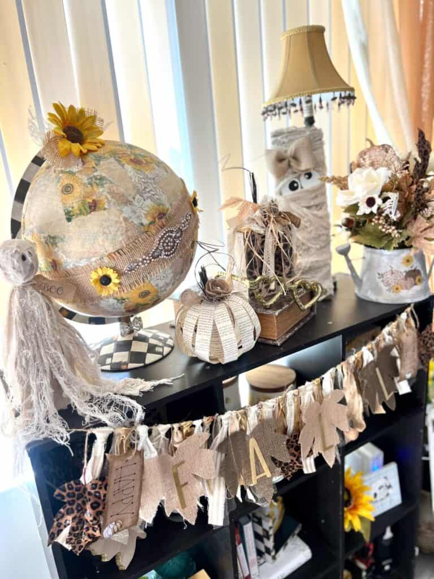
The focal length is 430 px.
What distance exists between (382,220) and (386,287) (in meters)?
0.19

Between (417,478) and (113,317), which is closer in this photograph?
(113,317)

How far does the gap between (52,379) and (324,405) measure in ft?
1.81

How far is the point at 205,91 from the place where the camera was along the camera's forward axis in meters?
1.17

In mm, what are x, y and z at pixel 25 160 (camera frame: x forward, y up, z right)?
(944, 284, -421)

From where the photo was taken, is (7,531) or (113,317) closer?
(113,317)

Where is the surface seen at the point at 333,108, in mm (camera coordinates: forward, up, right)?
(1474, 622, 401)

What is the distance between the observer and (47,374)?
703 mm

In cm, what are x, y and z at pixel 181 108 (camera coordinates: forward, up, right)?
(115, 48, -9)

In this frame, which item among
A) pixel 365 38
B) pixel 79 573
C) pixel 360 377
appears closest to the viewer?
pixel 79 573

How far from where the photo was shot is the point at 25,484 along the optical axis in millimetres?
930

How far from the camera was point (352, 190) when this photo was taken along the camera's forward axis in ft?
3.36

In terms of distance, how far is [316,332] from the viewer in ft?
3.28

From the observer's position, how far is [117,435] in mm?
765

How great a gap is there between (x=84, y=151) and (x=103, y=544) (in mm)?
722

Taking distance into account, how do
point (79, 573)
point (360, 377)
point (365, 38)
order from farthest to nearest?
point (365, 38), point (360, 377), point (79, 573)

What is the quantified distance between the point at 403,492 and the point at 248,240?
3.70 ft

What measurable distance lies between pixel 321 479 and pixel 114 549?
63cm

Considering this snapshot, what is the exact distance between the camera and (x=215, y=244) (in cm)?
128

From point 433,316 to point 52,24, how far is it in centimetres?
124

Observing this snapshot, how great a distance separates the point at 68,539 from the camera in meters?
0.75

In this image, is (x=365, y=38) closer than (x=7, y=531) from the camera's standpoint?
No

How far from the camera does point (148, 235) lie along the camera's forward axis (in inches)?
28.9
